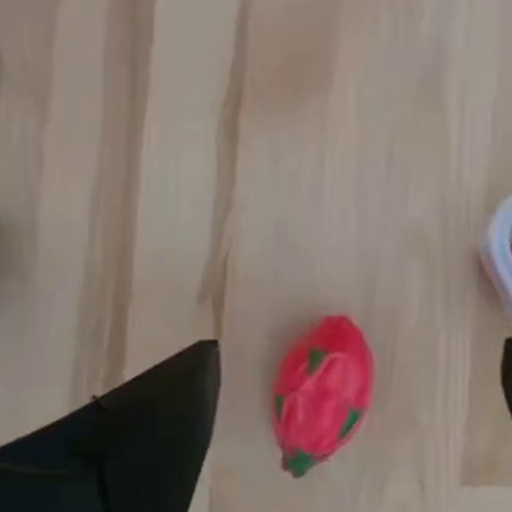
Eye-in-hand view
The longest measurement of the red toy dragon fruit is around 6cm.
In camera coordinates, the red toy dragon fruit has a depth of 22cm.
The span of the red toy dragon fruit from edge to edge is 4cm.
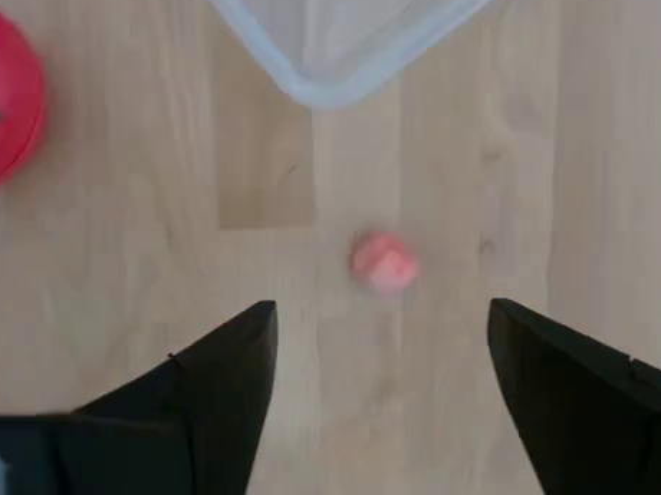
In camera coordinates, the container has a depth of 23cm.
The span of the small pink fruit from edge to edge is 3cm.
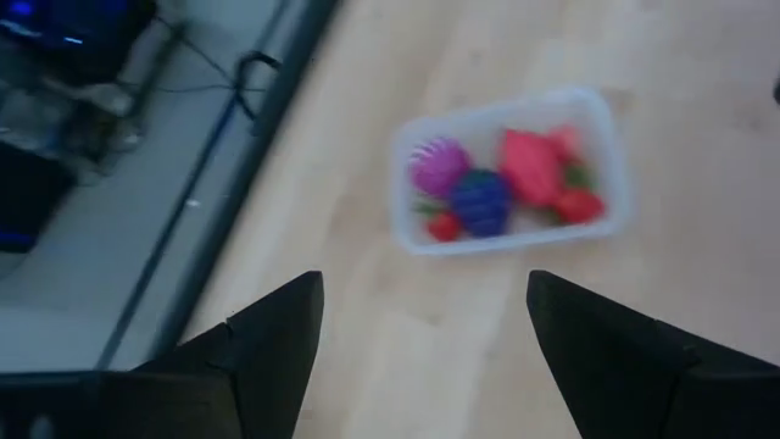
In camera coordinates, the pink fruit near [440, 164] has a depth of 33cm.
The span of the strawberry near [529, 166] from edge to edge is 5cm.
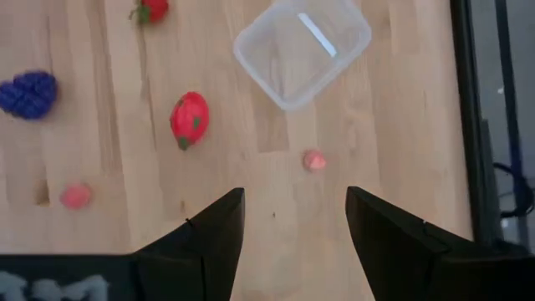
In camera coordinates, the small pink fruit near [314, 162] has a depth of 40cm.
